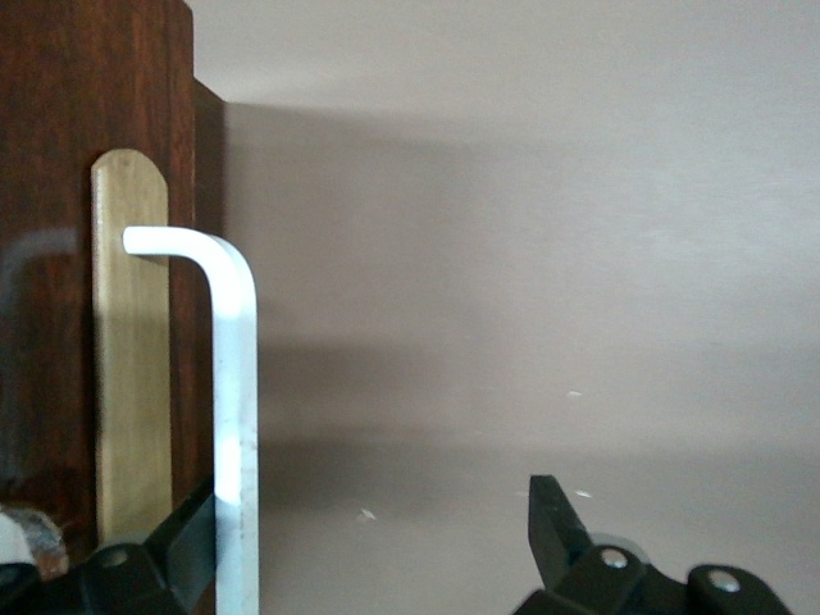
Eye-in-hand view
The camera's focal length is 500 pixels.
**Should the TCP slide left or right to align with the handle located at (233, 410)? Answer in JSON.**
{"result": "left"}

